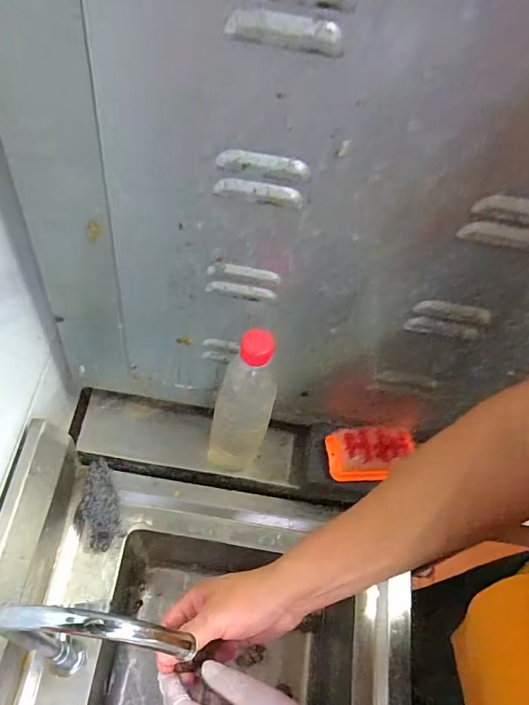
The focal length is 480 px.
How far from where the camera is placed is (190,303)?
53.8 cm

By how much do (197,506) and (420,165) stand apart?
434 mm

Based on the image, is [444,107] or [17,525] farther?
[17,525]

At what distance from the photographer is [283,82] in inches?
15.47

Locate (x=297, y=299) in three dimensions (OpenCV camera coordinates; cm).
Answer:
(2.8, -3.7, 52.5)

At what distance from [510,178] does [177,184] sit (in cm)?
25.0

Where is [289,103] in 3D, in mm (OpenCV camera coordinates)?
(12, -151, 403)

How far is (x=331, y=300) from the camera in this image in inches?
20.60

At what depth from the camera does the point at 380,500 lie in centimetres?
41.4

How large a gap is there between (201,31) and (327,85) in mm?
85

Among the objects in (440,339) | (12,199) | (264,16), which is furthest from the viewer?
(440,339)

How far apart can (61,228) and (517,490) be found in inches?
17.73

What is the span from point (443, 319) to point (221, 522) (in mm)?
347

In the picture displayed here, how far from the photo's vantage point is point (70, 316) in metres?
0.565

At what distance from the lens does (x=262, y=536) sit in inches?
23.88

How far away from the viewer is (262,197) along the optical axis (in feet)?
1.476

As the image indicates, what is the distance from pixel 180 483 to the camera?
2.095ft

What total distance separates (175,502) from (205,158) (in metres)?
0.394

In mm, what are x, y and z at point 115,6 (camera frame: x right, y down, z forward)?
(-96, -195, 369)

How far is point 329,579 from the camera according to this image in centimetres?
39.1

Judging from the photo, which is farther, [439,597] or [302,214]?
[439,597]

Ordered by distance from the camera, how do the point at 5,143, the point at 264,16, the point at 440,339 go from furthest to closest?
the point at 440,339
the point at 5,143
the point at 264,16

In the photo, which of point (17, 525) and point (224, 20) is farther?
point (17, 525)
